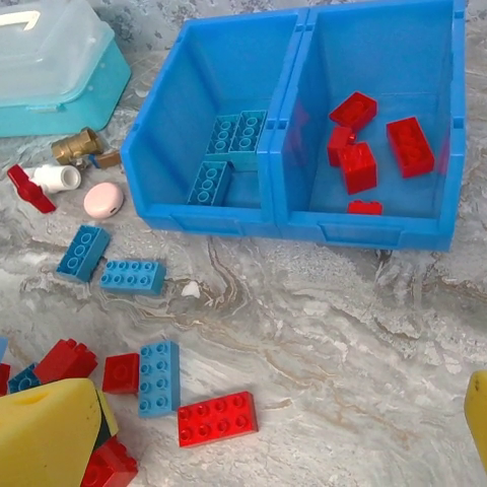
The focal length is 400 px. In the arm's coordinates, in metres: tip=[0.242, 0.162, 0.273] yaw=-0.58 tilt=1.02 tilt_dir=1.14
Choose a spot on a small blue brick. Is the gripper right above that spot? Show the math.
Small blue brick: at (159, 386)
Going straight down, the gripper lands at: (363, 459)
Error right in the picture ≈ -0.169 m
Error up in the picture ≈ 0.061 m
Picture right, in the arm's axes = (cos(yaw), sin(yaw)) = (cos(-0.58), sin(-0.58)) = (0.836, -0.548)
Picture up, in the arm's axes = (-sin(yaw), cos(yaw)) = (0.548, 0.836)
Move = error right × picture right + error up × picture up = -0.169 × (0.836, -0.548) + 0.061 × (0.548, 0.836) = (-0.108, 0.144) m
Goal = tip + move = (0.242, 0.162) + (-0.108, 0.144) = (0.134, 0.306) m
Length of the move = √((-0.108)² + 0.144²) = 0.180 m
Lined up (within 0.02 m)? 0.180 ≥ 0.02, so no
